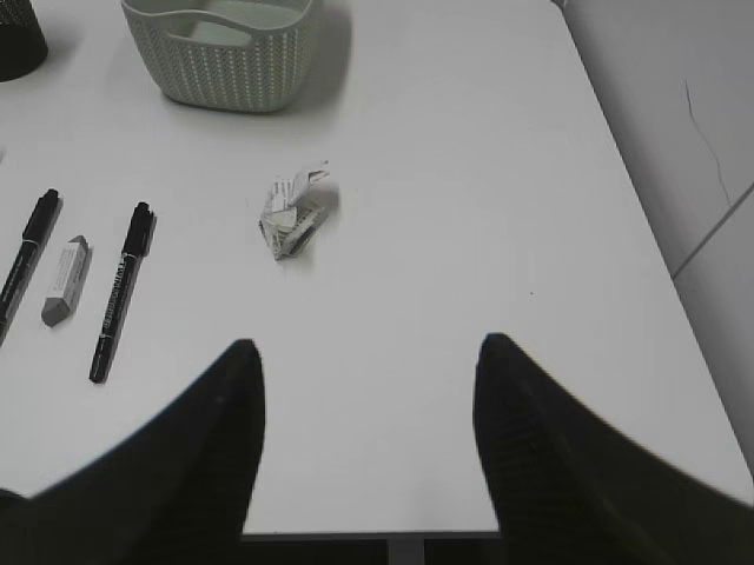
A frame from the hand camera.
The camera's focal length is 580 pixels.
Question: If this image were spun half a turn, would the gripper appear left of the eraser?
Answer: yes

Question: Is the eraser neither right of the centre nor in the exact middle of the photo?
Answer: yes

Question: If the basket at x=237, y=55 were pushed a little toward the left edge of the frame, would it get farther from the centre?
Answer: yes

